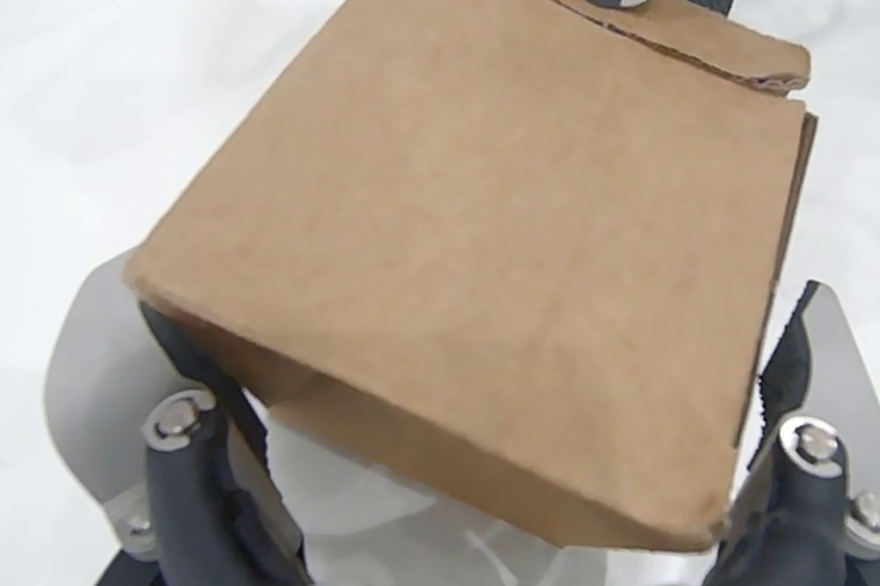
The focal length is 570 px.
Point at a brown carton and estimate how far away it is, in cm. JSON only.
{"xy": [488, 248], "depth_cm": 8.7}
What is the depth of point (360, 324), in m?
0.079
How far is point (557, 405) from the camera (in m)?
0.077
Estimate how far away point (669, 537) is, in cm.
7.2
